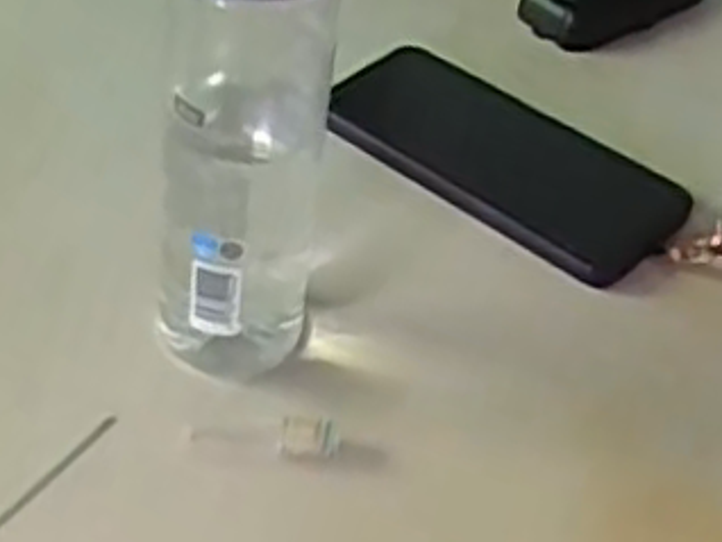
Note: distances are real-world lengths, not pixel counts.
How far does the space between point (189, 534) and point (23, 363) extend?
9.6cm

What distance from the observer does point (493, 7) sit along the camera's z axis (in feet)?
2.34

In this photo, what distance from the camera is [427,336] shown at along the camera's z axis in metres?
0.53

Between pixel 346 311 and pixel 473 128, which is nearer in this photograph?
pixel 346 311

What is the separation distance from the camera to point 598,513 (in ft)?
1.55

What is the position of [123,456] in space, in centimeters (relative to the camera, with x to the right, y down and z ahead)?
(-8.4, 6.6, 45.9)

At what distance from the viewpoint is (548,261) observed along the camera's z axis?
1.866ft

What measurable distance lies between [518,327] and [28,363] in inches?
7.74

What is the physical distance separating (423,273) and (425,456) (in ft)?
0.32

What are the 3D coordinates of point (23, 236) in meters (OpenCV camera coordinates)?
(-0.143, -0.015, 0.545)

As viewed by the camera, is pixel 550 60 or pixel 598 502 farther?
pixel 550 60

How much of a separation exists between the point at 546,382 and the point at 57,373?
18.8cm

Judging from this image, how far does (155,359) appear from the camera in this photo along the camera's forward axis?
49.8 centimetres

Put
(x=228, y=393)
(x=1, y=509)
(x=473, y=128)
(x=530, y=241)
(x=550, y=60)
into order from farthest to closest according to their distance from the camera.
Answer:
(x=550, y=60) > (x=473, y=128) > (x=530, y=241) > (x=228, y=393) > (x=1, y=509)

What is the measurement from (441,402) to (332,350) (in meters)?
0.05

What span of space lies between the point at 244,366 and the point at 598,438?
137 mm

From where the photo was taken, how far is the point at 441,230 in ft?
1.87

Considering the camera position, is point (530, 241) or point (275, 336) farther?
point (530, 241)

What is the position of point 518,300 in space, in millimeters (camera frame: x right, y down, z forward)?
(65, 12, 548)

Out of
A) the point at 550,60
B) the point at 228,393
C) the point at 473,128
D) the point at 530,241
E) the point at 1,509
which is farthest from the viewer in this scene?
the point at 550,60

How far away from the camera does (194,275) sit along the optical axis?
0.46m

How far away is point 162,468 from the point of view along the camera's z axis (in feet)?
1.51

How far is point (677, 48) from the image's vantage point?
0.75 metres
